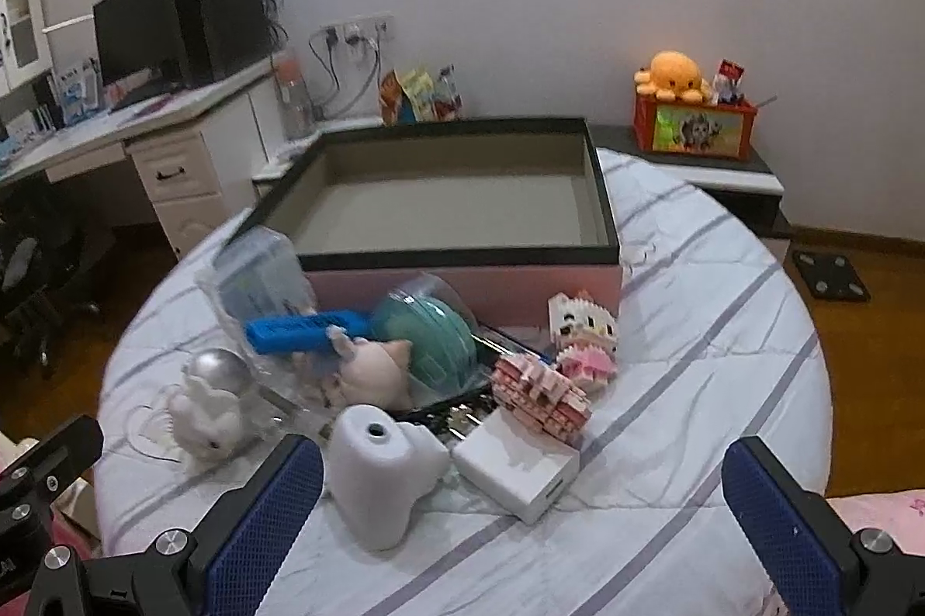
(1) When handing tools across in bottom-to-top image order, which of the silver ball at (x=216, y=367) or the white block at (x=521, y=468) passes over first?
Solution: The white block.
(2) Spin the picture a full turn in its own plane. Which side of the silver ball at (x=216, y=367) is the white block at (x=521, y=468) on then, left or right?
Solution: Right.
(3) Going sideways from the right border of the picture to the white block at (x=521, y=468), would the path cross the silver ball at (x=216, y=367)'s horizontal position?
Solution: No.
